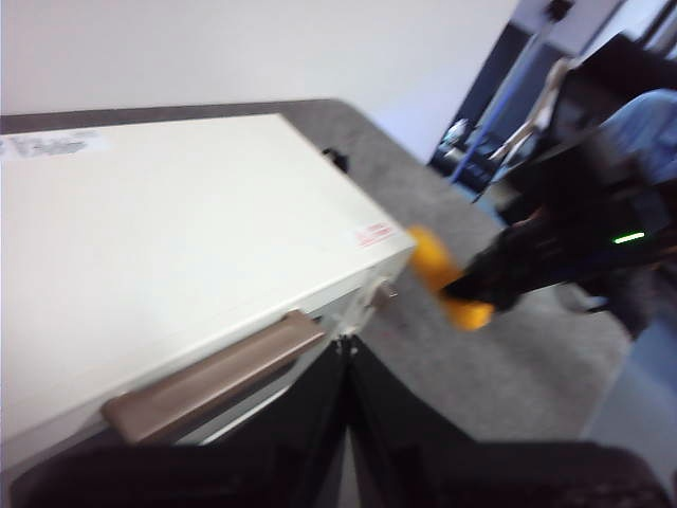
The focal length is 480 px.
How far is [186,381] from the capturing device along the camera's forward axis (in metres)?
0.256

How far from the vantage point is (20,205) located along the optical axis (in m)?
0.279

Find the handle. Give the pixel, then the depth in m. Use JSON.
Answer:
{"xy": [212, 376], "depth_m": 0.264}

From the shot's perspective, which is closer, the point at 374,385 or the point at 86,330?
the point at 374,385

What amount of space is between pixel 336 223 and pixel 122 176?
0.161 meters

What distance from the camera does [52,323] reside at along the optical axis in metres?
0.238

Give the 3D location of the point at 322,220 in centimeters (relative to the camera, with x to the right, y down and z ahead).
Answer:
(-2.0, -2.8, 38.7)

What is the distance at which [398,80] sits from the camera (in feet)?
3.986

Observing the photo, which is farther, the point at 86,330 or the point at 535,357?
the point at 535,357

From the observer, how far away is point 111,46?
632mm

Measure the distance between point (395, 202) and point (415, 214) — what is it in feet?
0.138

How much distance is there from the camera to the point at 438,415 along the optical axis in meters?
0.087

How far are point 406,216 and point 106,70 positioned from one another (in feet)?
1.669

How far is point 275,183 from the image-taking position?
1.304ft

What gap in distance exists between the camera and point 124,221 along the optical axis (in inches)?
11.90

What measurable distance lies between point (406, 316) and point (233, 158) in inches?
14.29

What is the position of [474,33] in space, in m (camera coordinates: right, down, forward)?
(0.347, -0.603, 1.313)
